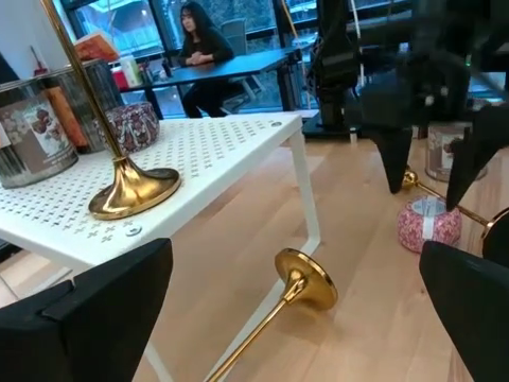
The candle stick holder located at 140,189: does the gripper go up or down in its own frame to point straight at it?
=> down
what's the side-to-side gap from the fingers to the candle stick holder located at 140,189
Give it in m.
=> 0.095 left
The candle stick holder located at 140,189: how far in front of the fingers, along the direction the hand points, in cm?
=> 12.7
